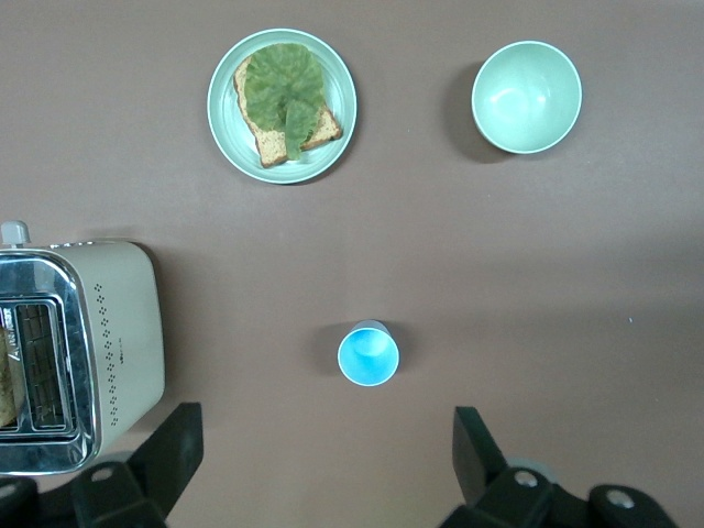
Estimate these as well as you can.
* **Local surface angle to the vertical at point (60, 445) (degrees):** 87 deg
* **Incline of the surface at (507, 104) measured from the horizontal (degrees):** 3 deg
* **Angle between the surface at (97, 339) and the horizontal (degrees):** 86 deg
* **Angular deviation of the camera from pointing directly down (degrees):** 7 deg
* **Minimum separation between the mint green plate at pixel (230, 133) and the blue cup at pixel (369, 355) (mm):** 202 millimetres
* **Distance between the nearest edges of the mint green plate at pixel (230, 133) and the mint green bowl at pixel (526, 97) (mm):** 146 millimetres
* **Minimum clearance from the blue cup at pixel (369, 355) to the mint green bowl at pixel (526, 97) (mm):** 275 millimetres
